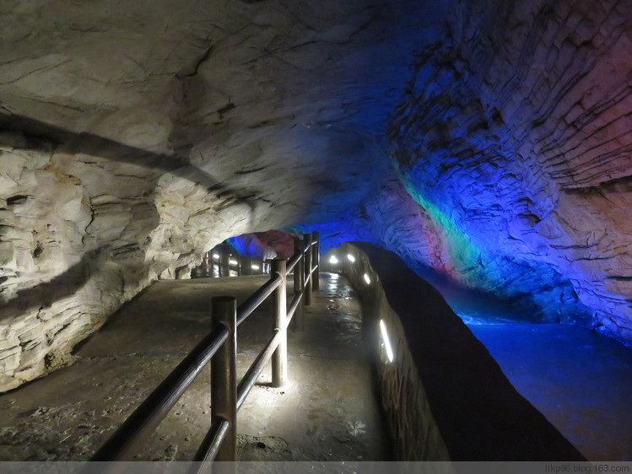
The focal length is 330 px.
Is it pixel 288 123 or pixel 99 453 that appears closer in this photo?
pixel 99 453

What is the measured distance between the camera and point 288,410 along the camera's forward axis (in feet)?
8.70

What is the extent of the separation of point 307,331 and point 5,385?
9.94ft

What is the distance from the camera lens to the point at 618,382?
5877mm

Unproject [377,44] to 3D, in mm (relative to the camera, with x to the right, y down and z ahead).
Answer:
(865, -2710, 4655)

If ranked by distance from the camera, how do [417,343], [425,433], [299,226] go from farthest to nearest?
1. [299,226]
2. [417,343]
3. [425,433]

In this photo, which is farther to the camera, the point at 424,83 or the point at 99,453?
the point at 424,83

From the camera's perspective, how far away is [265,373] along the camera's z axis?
10.7ft

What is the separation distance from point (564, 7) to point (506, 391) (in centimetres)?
365

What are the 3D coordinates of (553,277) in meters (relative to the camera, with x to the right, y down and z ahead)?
(6.93, 1.17, 9.65)

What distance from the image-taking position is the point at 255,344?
156 inches

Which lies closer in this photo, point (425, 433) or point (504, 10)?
point (425, 433)

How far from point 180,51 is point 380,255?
4184 mm

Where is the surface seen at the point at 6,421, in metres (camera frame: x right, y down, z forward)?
(-2.40, 1.43, 2.58)

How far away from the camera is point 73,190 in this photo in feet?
13.5

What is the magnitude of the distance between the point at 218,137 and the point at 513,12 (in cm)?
447

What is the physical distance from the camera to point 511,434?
1325 mm

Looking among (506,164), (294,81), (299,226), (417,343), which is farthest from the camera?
(299,226)

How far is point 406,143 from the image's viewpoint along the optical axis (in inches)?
293

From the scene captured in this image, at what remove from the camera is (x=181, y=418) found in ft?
8.29

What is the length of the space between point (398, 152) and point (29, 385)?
7.61 m

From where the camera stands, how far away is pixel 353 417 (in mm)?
2586

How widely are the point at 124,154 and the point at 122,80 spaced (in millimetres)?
1241
